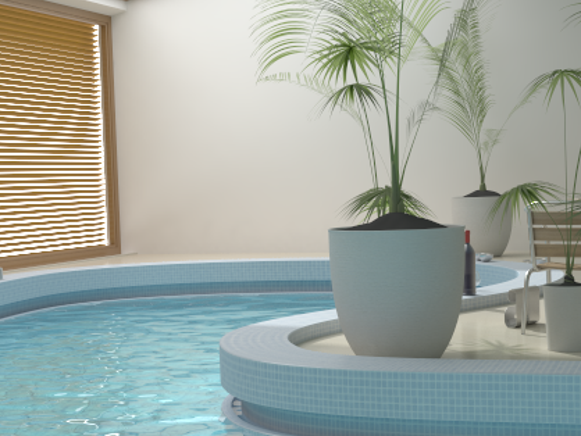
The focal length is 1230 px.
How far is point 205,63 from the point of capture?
15.3 meters

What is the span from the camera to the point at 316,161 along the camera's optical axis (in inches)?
584

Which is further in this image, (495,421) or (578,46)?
(578,46)

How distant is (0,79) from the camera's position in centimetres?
1373

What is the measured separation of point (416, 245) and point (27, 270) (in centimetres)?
836

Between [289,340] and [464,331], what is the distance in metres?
1.13

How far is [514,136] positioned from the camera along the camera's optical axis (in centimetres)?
1400

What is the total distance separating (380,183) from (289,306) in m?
3.75

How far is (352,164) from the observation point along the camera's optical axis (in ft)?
48.1

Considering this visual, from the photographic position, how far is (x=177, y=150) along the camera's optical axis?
15.4 meters

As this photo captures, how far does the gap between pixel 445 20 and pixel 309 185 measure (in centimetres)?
251

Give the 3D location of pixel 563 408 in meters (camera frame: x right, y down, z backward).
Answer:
(1.10, 0.77, -4.93)

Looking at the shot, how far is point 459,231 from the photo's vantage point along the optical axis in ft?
19.0

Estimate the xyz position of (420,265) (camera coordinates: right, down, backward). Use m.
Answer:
(0.60, 0.22, -5.64)

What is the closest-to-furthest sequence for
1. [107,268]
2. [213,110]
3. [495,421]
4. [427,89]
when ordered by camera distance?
[495,421], [107,268], [427,89], [213,110]

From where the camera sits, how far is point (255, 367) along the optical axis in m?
5.57

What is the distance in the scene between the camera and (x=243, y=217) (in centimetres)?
1518

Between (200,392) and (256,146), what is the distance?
856 cm

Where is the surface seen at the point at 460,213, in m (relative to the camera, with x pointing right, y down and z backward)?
(1.80, -0.05, -13.06)

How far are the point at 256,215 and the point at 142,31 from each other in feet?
9.01

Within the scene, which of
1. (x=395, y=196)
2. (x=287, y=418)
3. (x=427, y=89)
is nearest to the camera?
(x=287, y=418)

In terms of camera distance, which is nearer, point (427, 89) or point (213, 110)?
point (427, 89)

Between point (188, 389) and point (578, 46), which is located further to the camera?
point (578, 46)
